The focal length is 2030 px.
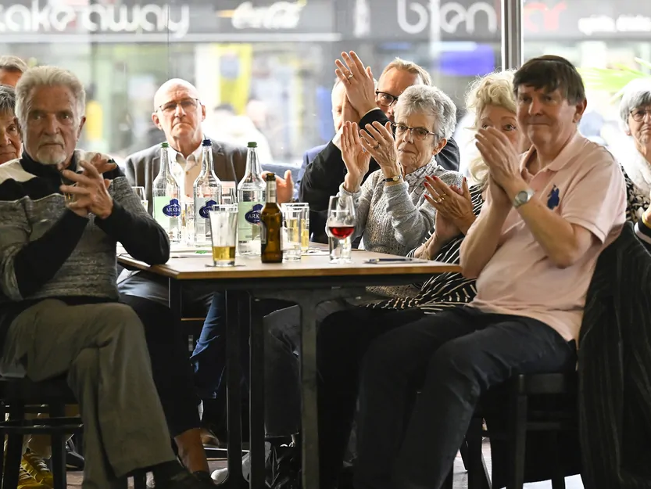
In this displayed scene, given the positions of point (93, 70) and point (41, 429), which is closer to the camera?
point (41, 429)

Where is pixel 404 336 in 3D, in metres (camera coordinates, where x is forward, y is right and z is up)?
(5.41, 0.21, -0.24)

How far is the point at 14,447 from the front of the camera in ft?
18.0

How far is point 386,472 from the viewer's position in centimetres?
521

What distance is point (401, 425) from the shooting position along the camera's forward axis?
5.28m

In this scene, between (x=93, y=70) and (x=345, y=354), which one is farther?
(x=93, y=70)

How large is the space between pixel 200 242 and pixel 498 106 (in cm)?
113

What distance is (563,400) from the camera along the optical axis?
5.10m

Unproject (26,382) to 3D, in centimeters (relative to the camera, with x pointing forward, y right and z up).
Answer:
(520, -77, -35)

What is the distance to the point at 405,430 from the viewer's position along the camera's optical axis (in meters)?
5.32

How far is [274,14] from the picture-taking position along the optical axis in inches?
433

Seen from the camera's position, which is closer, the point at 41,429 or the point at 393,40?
the point at 41,429

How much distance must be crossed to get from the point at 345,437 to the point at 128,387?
1052 millimetres

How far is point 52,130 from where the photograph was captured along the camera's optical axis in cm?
562

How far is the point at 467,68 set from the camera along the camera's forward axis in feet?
37.1

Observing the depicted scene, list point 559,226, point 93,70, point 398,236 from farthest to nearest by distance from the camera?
point 93,70
point 398,236
point 559,226

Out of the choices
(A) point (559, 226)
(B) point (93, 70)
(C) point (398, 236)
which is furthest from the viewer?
(B) point (93, 70)

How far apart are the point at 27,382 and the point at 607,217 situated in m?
1.53

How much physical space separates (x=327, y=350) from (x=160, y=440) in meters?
0.97

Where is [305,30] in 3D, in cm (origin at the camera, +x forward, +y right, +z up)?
(1105, -11, 116)

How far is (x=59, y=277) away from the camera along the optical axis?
18.0 feet

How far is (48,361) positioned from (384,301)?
1460 mm

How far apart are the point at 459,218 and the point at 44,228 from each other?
4.15 feet
